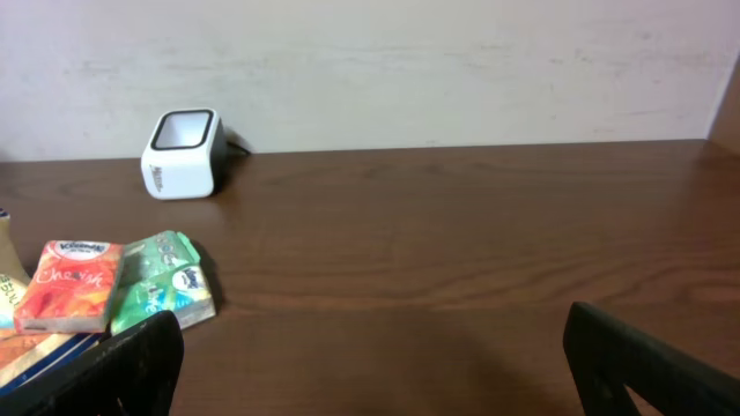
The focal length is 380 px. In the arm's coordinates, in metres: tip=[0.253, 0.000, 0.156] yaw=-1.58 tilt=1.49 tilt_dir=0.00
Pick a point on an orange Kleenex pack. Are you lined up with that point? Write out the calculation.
Orange Kleenex pack: pixel (65, 302)
Where the gripper would land if lowered vertically: below the image
Gap right in the image ≈ -0.217 m
Gap up in the image ≈ 0.126 m
Image right, in the arm's axes = (cos(yaw), sin(yaw)) = (cos(-1.58), sin(-1.58)) = (-0.009, -1.000)
Image up, in the arm's axes = (-sin(yaw), cos(yaw)) = (1.000, -0.009)
Move = gap right × image right + gap up × image up = -0.217 × (-0.009, -1.000) + 0.126 × (1.000, -0.009) = (0.128, 0.216) m
Target = tip + move = (0.253, 0.000) + (0.128, 0.216) = (0.381, 0.216) m
Length of the move = √(0.128² + 0.216²) = 0.251 m
Lined up (within 0.02 m)? 0.251 ≥ 0.02, so no
